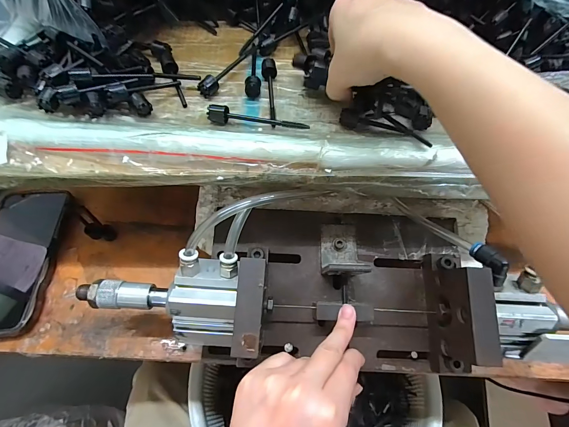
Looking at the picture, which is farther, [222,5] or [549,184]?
[222,5]

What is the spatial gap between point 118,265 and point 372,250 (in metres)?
0.28

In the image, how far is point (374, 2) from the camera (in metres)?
0.20

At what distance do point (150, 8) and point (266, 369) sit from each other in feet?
1.20

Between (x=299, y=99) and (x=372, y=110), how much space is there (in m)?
0.07

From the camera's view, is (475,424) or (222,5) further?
(475,424)

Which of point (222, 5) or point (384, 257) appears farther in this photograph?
point (222, 5)

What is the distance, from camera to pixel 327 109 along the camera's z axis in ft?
0.95

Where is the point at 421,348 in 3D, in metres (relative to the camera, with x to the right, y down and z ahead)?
(0.128, 0.126, 0.288)

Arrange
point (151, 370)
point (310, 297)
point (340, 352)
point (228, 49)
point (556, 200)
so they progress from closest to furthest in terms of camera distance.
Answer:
point (556, 200) < point (340, 352) < point (310, 297) < point (228, 49) < point (151, 370)

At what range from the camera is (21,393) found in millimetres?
763

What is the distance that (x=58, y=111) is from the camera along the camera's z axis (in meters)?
0.26

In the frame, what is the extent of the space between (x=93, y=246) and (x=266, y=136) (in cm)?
24.9

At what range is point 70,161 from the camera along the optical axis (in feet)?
0.80

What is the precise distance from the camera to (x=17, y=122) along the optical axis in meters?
0.24

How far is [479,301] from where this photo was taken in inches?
9.03

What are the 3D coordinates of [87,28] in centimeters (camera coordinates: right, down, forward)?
(-16.3, -15.3, 25.5)

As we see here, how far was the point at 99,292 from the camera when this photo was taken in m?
0.25

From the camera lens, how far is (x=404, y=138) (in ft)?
0.84

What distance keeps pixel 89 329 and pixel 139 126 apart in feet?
0.68

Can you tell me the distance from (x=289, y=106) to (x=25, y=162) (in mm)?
221

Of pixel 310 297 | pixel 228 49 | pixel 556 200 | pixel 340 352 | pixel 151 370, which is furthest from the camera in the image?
pixel 151 370

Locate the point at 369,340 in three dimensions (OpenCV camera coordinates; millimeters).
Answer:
(79, 118, 287)
